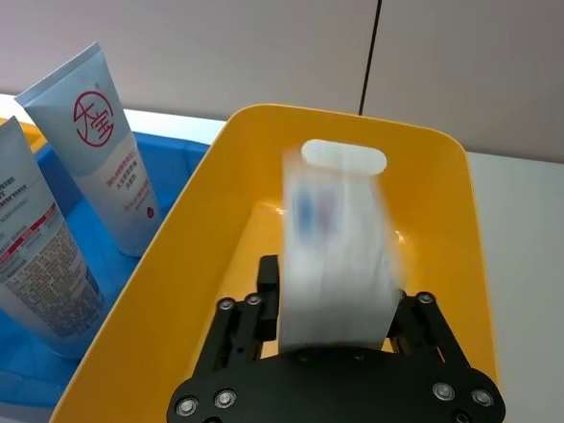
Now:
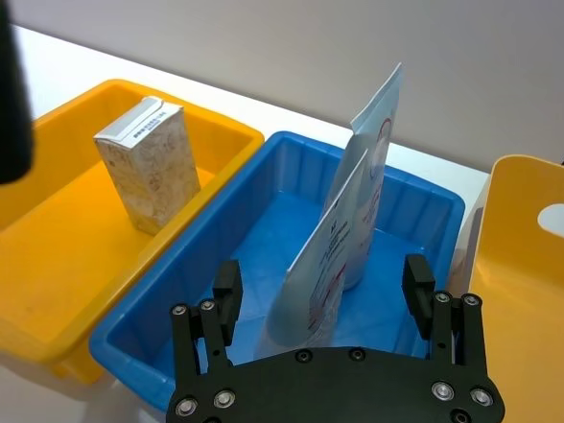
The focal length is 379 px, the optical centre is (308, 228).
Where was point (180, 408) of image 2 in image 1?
on the gripper
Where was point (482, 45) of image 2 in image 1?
[247, 16]
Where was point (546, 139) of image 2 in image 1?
[335, 90]
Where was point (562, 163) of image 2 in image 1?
[358, 109]
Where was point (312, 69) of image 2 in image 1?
[118, 63]
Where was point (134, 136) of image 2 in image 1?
out of view
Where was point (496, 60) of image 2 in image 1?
[264, 28]
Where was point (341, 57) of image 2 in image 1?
[138, 47]
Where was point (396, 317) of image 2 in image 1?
hidden
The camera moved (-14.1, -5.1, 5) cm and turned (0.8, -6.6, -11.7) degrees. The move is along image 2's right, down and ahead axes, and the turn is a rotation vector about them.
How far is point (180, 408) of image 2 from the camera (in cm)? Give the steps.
Same point in image 1: it moves with the camera, so can't triangulate
Depth by eye ~ 10.5 cm
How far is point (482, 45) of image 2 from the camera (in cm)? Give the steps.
Same point in image 1: (247, 16)
Lens distortion: small
With the camera's turn undone = (247, 16) rotated by (-0.8, 6.6, 11.7) degrees = (334, 21)
Shift in x = 334 - 482 = -148 px
Pixels from centre = 334 - 308 = 26 px
Depth = (focal length * move right - pixels from centre * move ahead) / shift = (379 * (-14.1) - 26 * 5) / (-148) = (-5343.9 - 130) / (-148) = -5473.9 / (-148) = 37.0 cm
